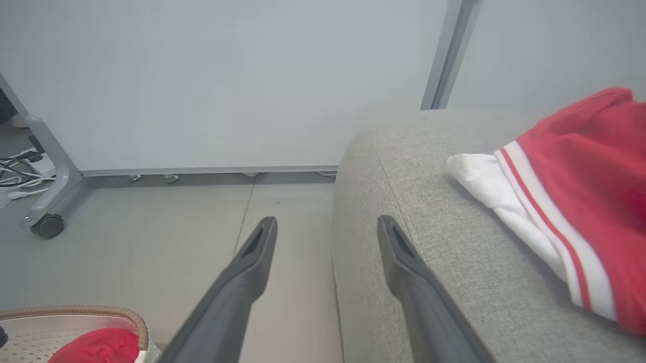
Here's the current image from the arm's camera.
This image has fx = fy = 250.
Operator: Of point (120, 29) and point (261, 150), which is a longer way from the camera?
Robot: point (261, 150)
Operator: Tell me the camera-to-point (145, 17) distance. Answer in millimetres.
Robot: 455
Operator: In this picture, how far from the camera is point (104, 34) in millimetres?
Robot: 462
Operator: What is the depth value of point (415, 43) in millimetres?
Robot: 551
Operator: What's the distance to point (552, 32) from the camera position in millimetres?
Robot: 544
